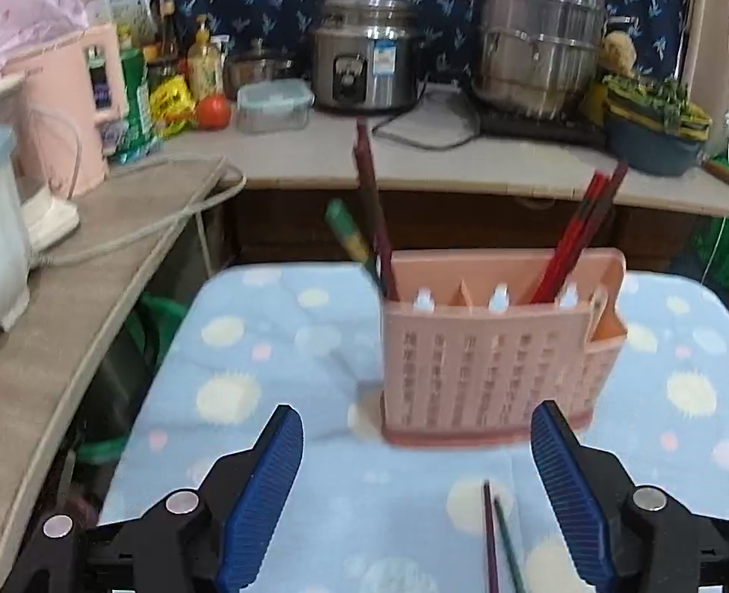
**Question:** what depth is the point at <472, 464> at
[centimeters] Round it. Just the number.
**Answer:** 34

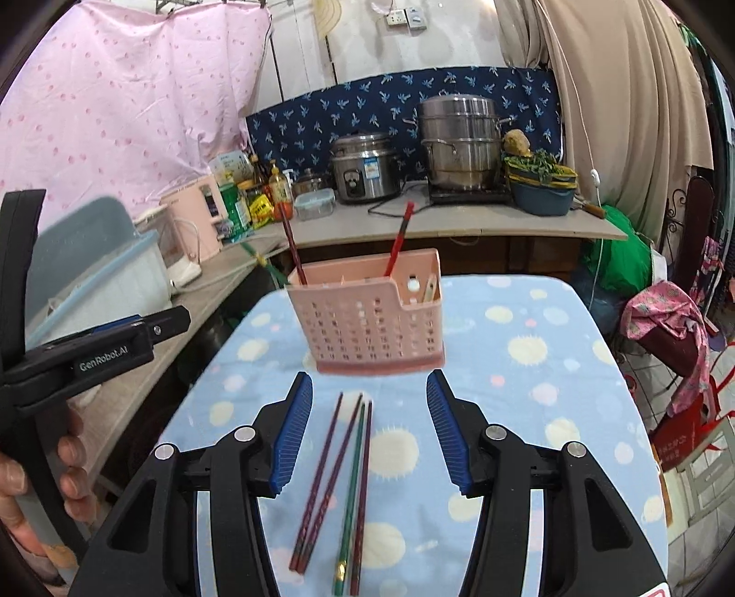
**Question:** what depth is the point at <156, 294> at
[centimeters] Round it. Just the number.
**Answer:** 47

